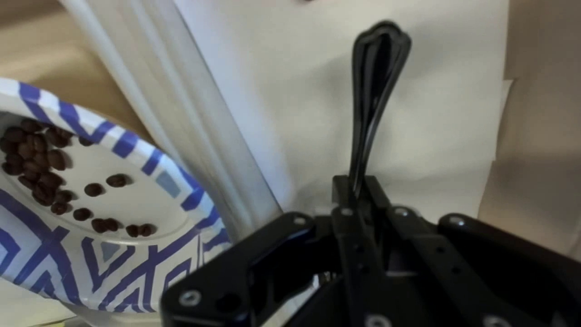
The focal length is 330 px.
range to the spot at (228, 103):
155 mm
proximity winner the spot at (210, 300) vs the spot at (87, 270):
The spot at (210, 300)
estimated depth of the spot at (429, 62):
144 mm
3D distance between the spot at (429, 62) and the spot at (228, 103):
91 mm
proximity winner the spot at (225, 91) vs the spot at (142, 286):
The spot at (225, 91)
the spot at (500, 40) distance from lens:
138 mm
